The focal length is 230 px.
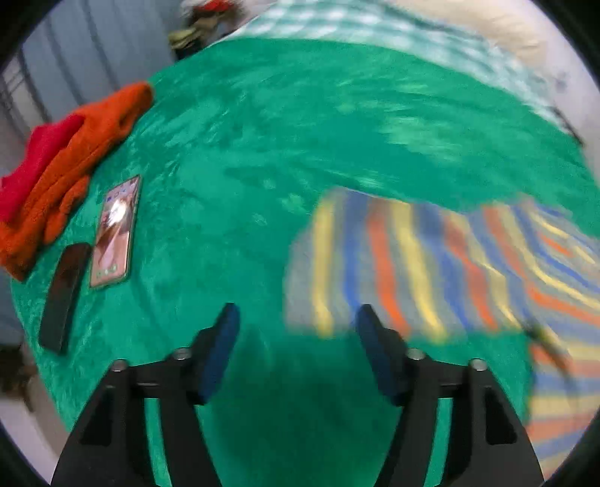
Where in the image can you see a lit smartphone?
(114, 232)

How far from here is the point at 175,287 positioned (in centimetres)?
15.6

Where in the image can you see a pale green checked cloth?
(375, 29)

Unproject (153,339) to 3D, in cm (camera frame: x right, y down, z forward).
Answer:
(-10.6, 6.8, 13.7)

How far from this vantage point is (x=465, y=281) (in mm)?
138

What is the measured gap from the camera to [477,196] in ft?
0.588

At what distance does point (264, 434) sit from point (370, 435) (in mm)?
64

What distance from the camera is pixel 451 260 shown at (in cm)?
14.8

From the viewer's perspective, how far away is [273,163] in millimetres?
209

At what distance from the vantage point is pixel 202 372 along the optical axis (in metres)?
0.067

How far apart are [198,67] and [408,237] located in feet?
2.349

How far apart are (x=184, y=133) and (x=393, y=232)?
0.287m

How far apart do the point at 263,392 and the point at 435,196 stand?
0.681 ft

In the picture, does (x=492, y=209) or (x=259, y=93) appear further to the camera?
(x=259, y=93)

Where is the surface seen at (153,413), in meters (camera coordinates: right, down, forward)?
(-0.105, 0.121, 0.111)

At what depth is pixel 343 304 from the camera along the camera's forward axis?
141 millimetres

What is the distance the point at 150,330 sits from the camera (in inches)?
5.54

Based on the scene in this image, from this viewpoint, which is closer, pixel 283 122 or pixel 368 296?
pixel 368 296

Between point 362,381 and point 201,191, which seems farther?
point 201,191
